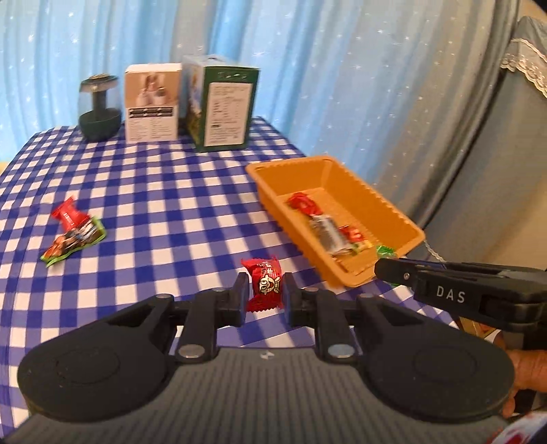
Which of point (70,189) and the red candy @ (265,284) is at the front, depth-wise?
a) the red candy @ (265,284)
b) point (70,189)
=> a) the red candy @ (265,284)
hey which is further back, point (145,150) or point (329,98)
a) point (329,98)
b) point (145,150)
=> a) point (329,98)
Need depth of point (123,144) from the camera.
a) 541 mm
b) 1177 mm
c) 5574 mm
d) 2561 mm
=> a) 541 mm
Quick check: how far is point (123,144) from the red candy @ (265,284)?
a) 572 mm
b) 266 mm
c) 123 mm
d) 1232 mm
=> a) 572 mm
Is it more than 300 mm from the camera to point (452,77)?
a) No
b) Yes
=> b) Yes
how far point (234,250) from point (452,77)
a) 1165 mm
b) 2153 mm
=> a) 1165 mm
